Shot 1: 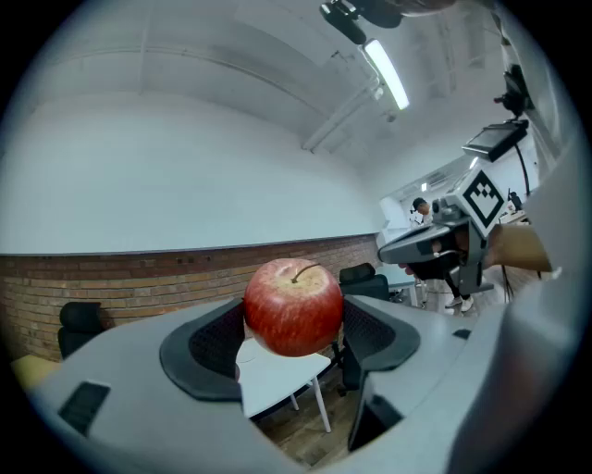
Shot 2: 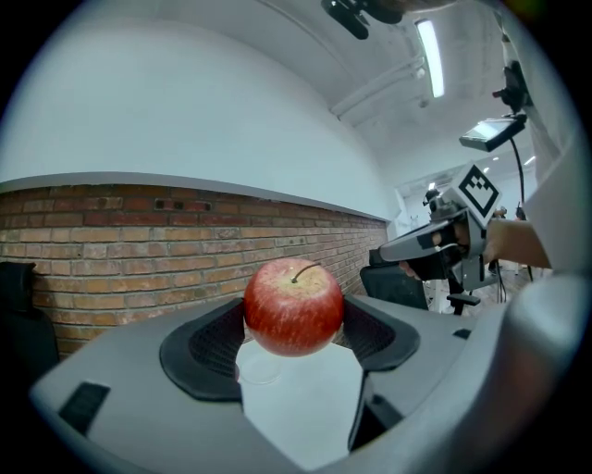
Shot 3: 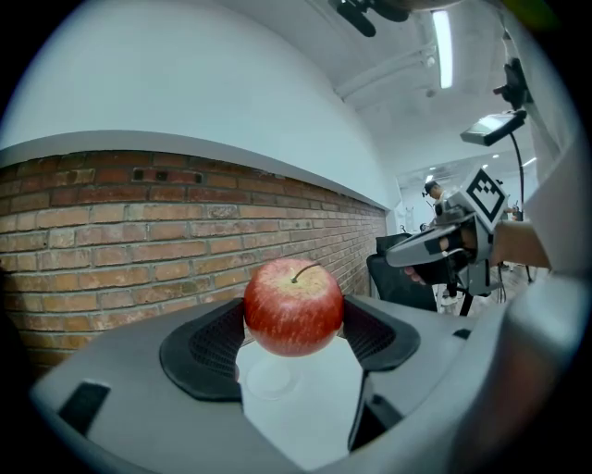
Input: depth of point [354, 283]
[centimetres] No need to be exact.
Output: 113
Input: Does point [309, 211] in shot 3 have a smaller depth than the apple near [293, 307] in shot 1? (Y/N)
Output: N
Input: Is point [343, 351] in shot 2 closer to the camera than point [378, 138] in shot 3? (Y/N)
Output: Y
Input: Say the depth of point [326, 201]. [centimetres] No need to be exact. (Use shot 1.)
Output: 173
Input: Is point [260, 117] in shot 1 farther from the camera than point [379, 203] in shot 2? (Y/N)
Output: N
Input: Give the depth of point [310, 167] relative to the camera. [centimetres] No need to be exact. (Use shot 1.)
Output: 178
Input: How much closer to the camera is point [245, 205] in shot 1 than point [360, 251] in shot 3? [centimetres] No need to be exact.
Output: 28
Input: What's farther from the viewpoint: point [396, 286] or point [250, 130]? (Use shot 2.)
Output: point [396, 286]
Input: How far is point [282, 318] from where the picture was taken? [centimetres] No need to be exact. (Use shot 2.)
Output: 7
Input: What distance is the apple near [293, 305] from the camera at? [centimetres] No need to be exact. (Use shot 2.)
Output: 7
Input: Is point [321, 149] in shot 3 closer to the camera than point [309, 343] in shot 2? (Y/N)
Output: N
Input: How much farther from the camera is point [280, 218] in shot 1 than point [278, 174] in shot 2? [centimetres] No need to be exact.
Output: 54
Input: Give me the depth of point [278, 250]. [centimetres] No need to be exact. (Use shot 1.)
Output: 123
